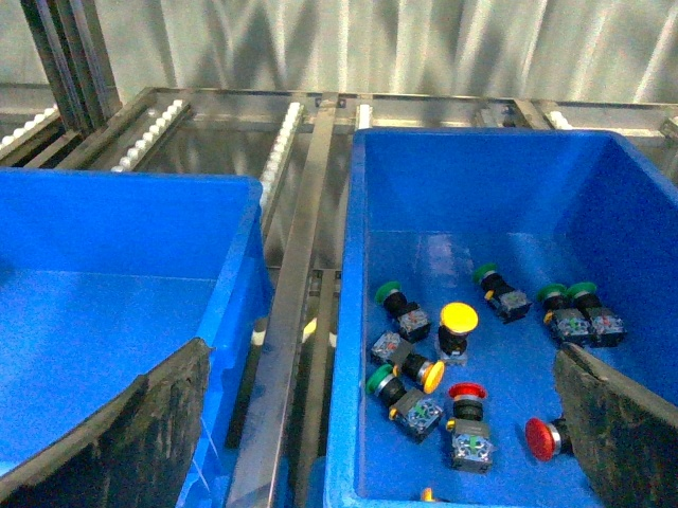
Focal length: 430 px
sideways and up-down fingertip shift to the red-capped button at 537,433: 175 millimetres right and 267 millimetres down
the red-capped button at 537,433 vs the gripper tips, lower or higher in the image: lower
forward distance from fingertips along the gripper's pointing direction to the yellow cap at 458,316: 301 millimetres
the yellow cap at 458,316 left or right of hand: right
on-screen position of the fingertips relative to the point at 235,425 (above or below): above
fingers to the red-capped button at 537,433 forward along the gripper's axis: 181 millimetres
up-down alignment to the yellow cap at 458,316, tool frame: 224 millimetres down
